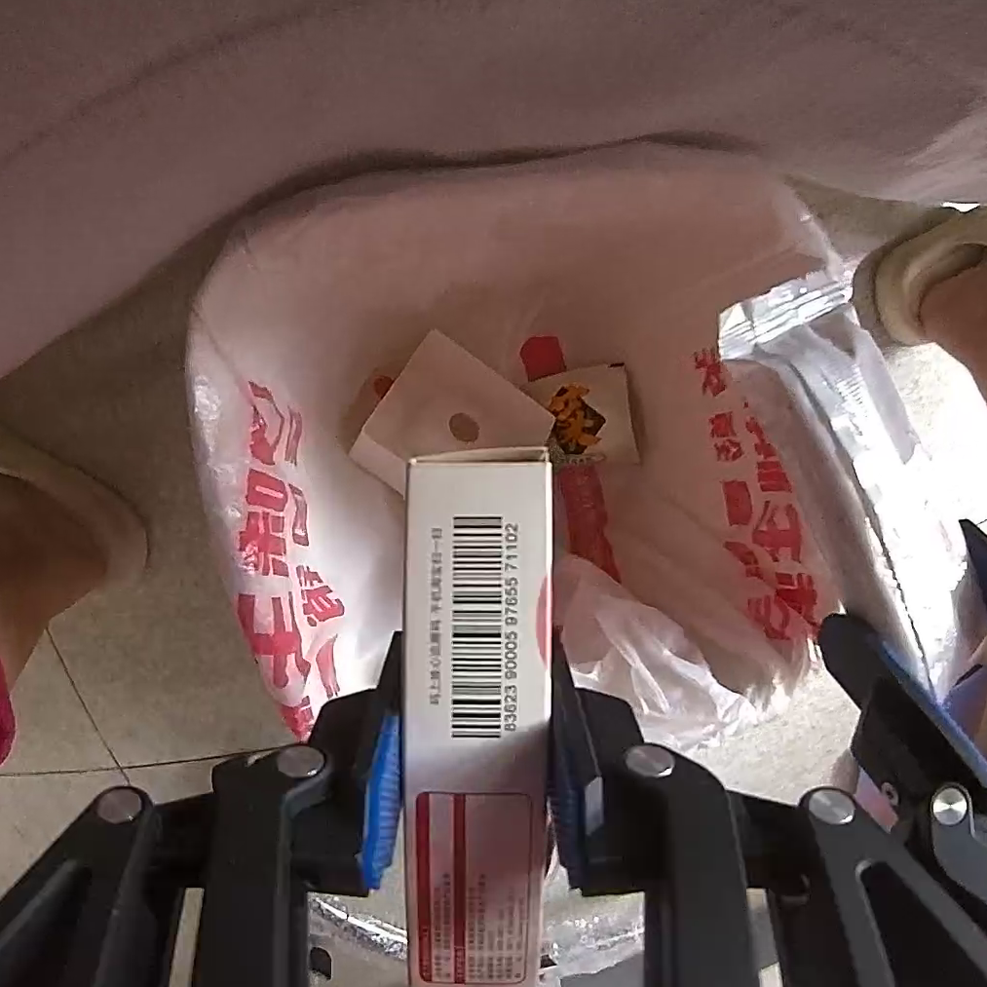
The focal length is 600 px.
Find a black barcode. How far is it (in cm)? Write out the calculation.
Pixel: (478, 535)
Edges: (476, 516), (476, 738)
Size in pixels = 738 - 516 = 222 px
Physical size ~ 3.5 cm
Depth = focal length * physical size / size in pixels = 600 * 3.5 / 222 = 9.5 cm
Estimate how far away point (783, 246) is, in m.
0.176
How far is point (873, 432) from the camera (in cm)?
9.6
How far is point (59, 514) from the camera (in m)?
0.329
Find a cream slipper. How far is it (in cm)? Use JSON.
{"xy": [895, 276], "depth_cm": 38.4}
